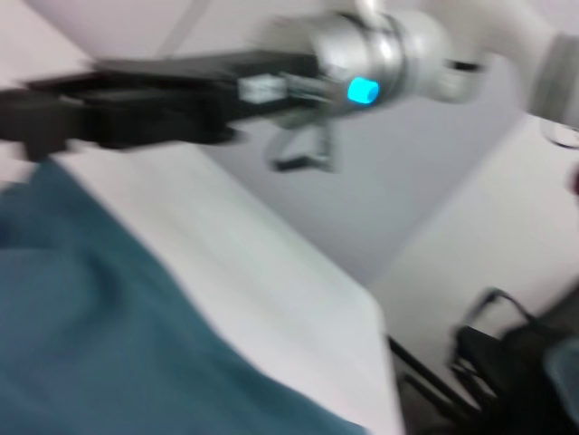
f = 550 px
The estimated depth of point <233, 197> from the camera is 0.6 m.
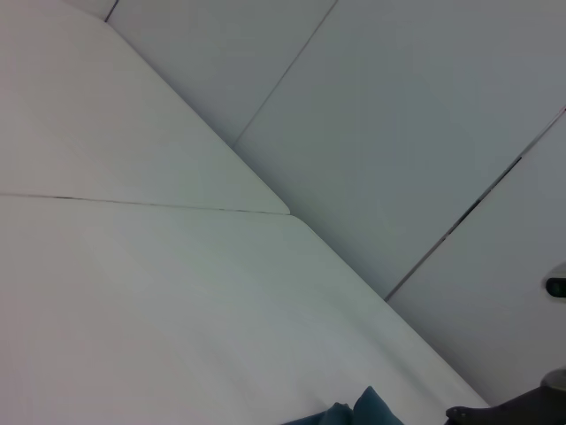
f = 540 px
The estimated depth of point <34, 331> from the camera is 0.3 m.
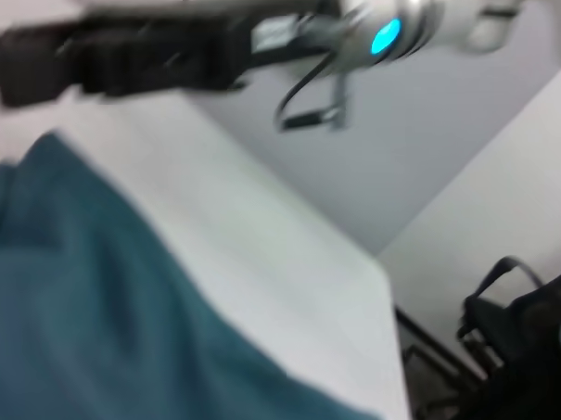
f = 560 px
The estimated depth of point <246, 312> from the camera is 0.4 m.
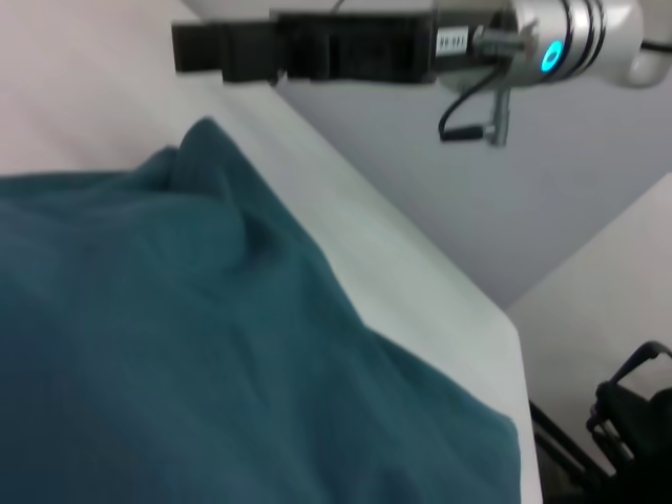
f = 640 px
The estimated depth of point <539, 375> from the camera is 2.7 m.
